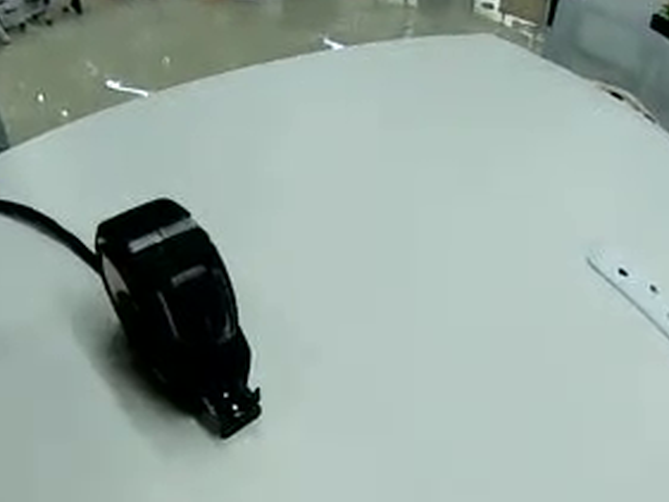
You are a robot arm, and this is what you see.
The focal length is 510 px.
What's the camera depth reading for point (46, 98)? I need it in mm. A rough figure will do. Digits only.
2390
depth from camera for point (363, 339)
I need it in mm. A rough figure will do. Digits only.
284
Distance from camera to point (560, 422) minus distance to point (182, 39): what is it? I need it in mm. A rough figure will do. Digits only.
-2856
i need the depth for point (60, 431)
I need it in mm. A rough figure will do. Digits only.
211
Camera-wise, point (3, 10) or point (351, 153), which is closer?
point (351, 153)
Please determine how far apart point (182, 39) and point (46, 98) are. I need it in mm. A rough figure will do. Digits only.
1077
